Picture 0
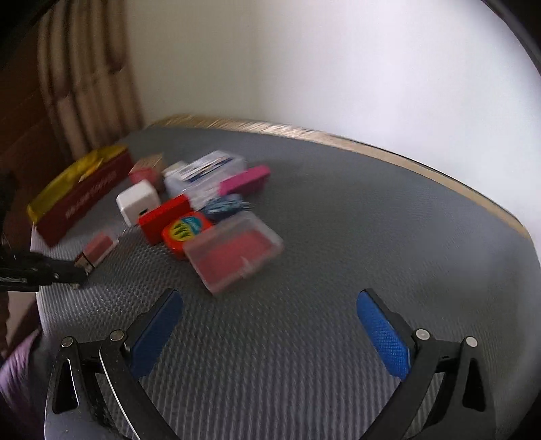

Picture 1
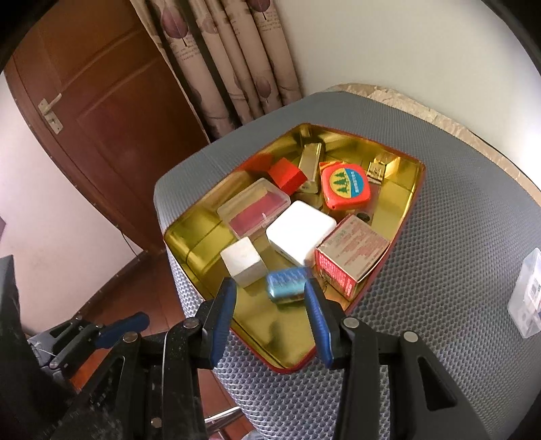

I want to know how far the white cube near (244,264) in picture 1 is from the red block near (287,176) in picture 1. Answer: About 11.8 cm.
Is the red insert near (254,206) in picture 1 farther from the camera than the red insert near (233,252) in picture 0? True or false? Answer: True.
